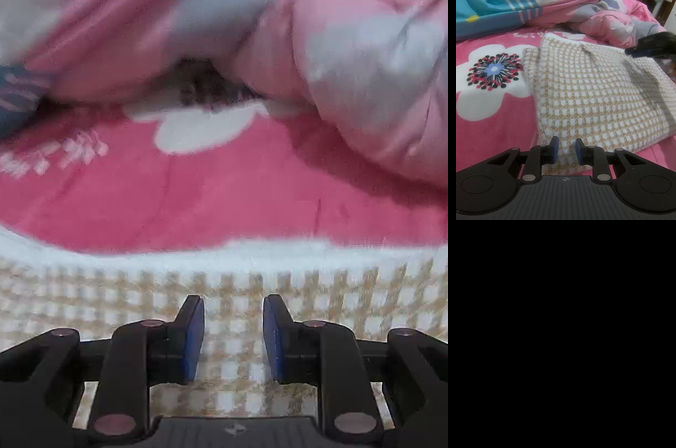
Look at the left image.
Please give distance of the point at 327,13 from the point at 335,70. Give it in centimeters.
approx. 3.7cm
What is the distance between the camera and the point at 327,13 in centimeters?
approx. 22.0cm
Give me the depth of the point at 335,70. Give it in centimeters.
approx. 22.4cm
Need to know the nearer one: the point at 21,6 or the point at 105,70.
the point at 21,6
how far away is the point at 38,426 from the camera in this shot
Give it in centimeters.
approx. 5.3cm
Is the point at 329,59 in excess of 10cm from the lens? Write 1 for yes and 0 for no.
1
